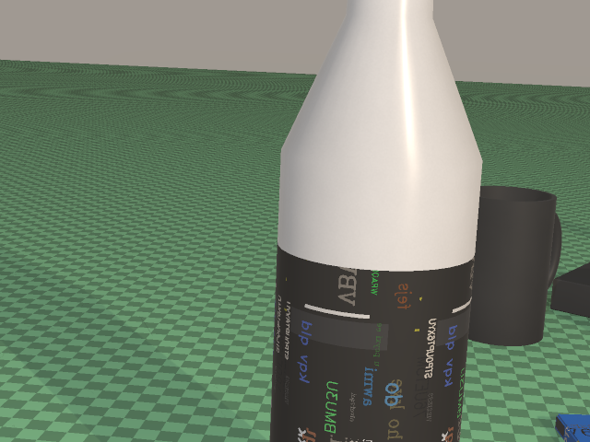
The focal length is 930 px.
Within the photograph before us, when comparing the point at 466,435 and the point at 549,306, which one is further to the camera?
the point at 549,306

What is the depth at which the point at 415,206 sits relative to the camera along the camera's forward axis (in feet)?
1.052

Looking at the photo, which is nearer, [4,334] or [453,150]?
[453,150]

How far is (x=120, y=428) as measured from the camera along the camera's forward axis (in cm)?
54.0

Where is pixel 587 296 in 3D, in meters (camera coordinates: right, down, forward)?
(0.249, 0.065, 0.793)

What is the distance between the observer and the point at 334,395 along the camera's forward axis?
13.25 inches

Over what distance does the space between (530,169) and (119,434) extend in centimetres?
127.6

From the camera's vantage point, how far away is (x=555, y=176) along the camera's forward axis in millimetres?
1610

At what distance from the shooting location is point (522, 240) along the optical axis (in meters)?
0.696

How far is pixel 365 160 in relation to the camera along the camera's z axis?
318 millimetres

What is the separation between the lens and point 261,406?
0.580 metres

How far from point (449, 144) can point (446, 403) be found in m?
0.097

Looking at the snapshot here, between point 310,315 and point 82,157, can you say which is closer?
point 310,315

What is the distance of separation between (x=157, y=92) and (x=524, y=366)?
263.4 centimetres

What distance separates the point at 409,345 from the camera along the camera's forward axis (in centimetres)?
33.1

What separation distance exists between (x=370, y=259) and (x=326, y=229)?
0.73 inches

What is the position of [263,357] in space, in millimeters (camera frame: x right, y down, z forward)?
(-23, 98, 666)
